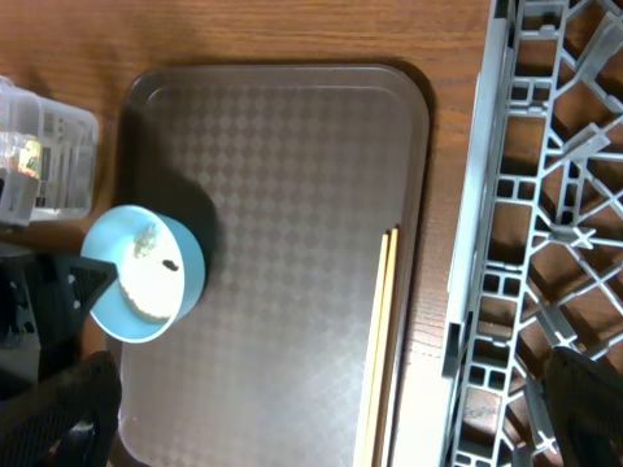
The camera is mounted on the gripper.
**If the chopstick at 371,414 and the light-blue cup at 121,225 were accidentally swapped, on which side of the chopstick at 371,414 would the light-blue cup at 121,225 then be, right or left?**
right

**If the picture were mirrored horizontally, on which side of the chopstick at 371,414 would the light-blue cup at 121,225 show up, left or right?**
right

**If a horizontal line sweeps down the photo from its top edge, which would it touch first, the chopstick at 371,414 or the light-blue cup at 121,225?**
the light-blue cup

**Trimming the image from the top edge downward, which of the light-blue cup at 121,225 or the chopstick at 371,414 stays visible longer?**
the chopstick

